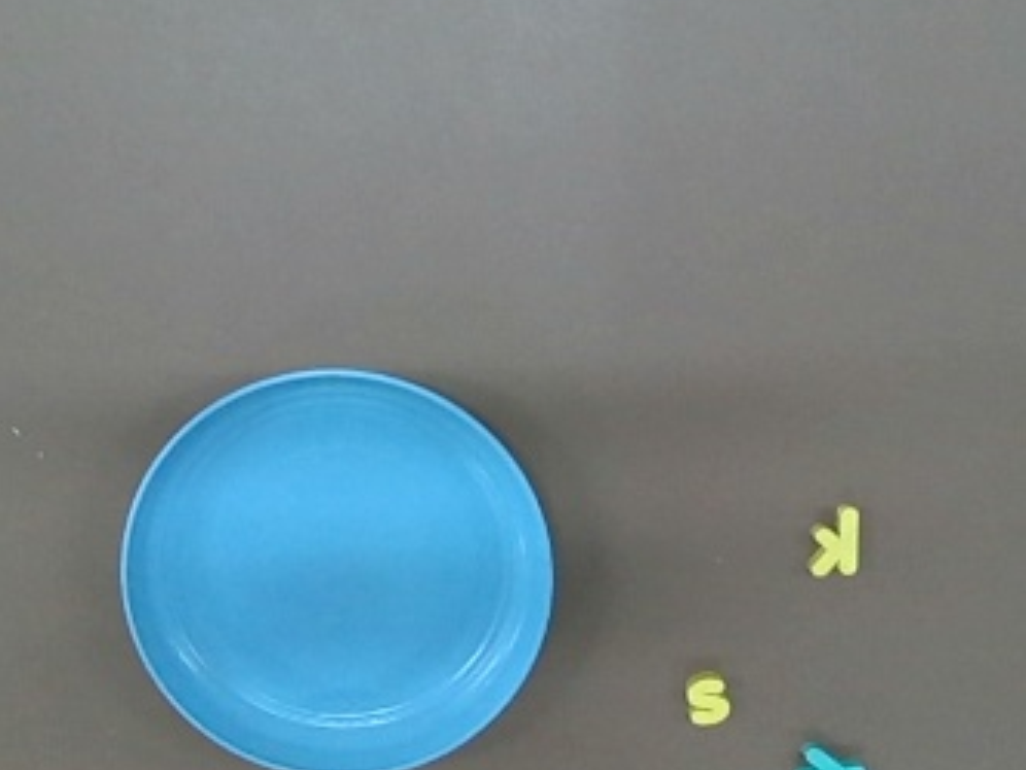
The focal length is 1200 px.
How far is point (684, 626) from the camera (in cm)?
58.1
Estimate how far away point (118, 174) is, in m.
0.536
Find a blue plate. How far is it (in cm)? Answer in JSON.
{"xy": [338, 573], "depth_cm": 56.9}
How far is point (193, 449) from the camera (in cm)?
54.7
